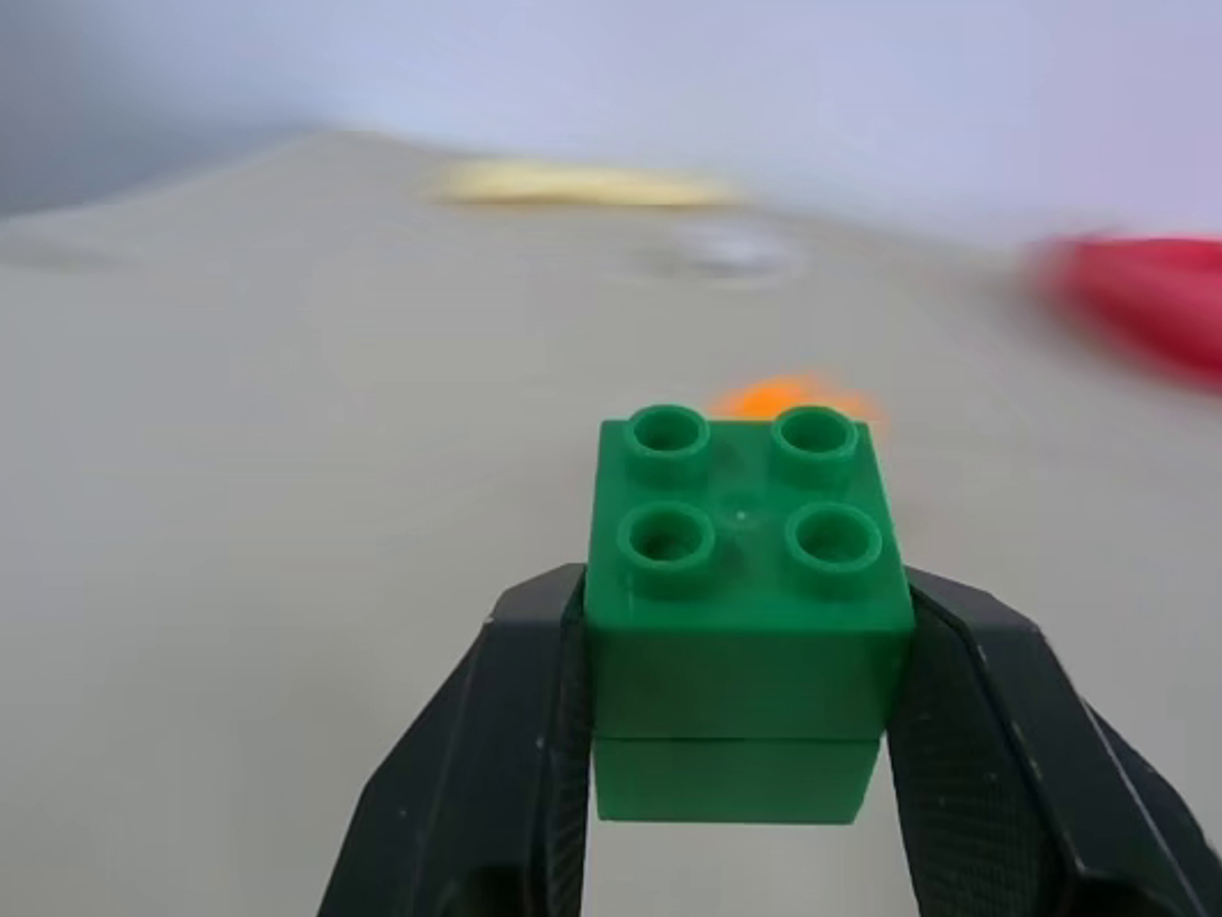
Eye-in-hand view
Tell me the distance from the camera to the green cube. Give it in centimetres.
Answer: around 8.4 cm
Width across the green cube, please. Give it in centimetres.
Answer: around 3.0 cm
Longest visible extent of the green cube in centimetres?
Answer: around 4.6 cm
